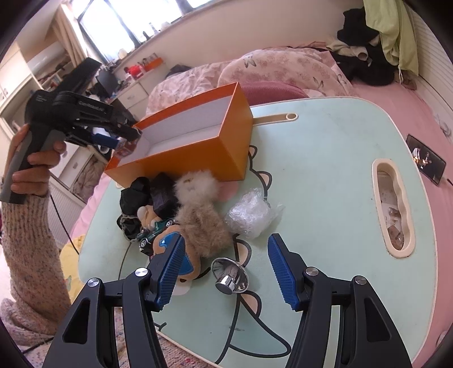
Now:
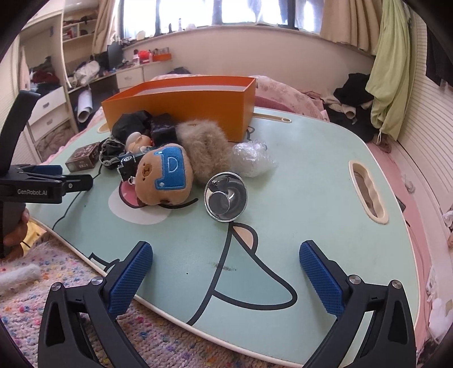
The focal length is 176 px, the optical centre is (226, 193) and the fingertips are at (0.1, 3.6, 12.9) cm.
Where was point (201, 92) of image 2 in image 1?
[183, 148]
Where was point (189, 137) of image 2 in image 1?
[181, 221]
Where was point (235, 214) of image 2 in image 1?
[238, 290]
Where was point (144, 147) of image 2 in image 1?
[153, 222]
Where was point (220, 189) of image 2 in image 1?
[220, 277]
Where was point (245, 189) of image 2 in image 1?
[244, 267]
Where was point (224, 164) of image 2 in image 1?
[220, 242]
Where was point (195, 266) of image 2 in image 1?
[214, 328]
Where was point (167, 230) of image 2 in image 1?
[192, 300]
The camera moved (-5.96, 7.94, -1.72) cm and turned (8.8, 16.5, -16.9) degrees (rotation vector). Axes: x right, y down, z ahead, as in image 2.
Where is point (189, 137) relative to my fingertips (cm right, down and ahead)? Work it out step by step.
Match in image 1: (181, 221)
Lens distortion: small
Without the rotation = (181, 221) rotated by (-8.8, -16.5, 16.9) degrees = (107, 230)
Parallax in y = 230 - 137 = 93 px
Pixels from centre = 230 - 193 = 37 px
Depth = (focal length * move down - pixels from centre * move ahead) / parallax = (176 * 7.94 - 37 * (-1.72)) / 93 = (1397.44 - (-63.64)) / 93 = 1461.08 / 93 = 15.7 cm
Right of the camera ≈ -3.4 cm
Down from the camera ≈ -5.2 cm
Offset = (right, down, depth) - fingertips = (-3.4, -5.2, 15.7) - (0.1, 3.6, 12.9) = (-3.5, -8.8, 2.8) cm
Between the fingers? no
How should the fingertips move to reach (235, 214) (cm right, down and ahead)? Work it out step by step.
Match in image 1: (238, 290)
Lens distortion: too large to triangulate
Estimated depth ≈ 13.0 cm
Right of the camera = (x - centre x) * depth / focal length = (235 - 226) * 13.0 / 176 = 0.7 cm
Down from the camera = (y - centre y) * depth / focal length = (214 - 193) * 13.0 / 176 = 1.6 cm
Offset = (right, down, depth) - fingertips = (0.7, 1.6, 13.0) - (0.1, 3.6, 12.9) = (0.6, -2.0, 0.1) cm
Between the fingers? no
